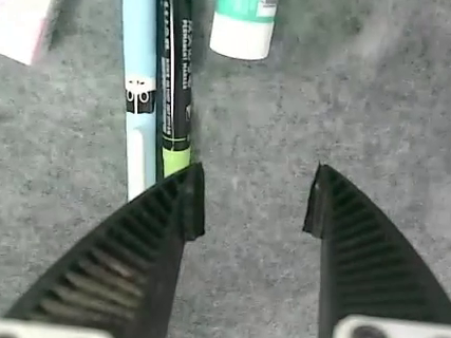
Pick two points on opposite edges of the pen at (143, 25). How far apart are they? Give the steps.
Actual span ≈ 1.1 cm
Opposite edges: (122, 26), (156, 25)
Span in pixels = √((156 - 122)² + (26 - 25)²) = 34 px
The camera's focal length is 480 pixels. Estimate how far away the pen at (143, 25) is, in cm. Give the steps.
Distance from the camera = focal length · actual span / span in pixels = 480 · 1.1 / 34 = 15.5 cm
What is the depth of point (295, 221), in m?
0.19
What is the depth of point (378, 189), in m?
0.19
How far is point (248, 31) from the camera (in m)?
0.15
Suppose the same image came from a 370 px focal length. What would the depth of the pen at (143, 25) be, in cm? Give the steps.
Distance from the camera = focal length · actual span / span in pixels = 370 · 1.1 / 34 = 12.0 cm
